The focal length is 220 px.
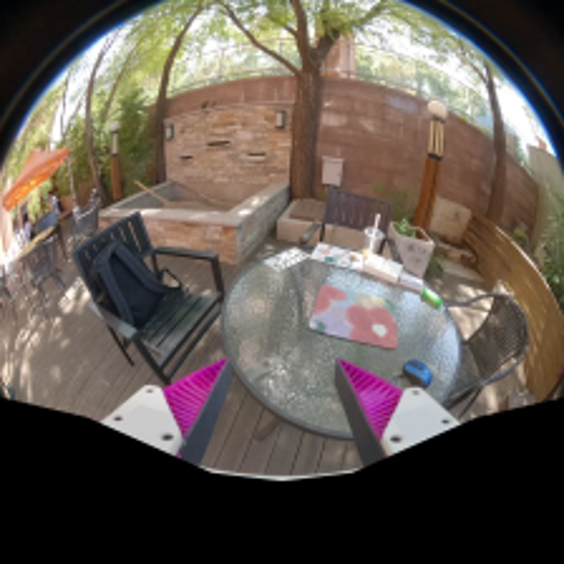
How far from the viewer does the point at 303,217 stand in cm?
257.0

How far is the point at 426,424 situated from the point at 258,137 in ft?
12.100

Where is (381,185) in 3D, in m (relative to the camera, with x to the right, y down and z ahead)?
(1.602, -1.556, 3.064)

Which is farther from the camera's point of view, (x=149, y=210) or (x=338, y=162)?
(x=338, y=162)

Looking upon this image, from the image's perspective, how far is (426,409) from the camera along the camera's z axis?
71 millimetres

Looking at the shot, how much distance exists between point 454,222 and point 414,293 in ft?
11.126

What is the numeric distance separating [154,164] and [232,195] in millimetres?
1773

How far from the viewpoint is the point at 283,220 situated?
2.486m

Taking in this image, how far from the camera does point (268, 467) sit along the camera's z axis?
0.765 meters

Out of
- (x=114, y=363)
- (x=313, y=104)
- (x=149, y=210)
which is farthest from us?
(x=313, y=104)

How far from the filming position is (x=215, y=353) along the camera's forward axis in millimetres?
1286

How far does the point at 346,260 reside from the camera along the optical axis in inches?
34.05

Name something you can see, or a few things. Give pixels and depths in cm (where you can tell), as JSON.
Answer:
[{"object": "stone block", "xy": [202, 217], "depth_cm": 196.5}, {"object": "brick wall", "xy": [253, 127], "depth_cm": 280.8}, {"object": "wooden railing", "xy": [522, 298]}, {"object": "round glass table", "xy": [290, 341]}]

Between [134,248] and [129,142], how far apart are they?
359.4 cm

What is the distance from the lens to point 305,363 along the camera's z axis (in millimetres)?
487

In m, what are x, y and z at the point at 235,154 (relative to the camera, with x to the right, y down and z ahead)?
(-0.772, -2.082, 3.146)

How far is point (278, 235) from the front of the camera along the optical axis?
8.529ft

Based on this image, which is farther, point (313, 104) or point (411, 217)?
point (411, 217)
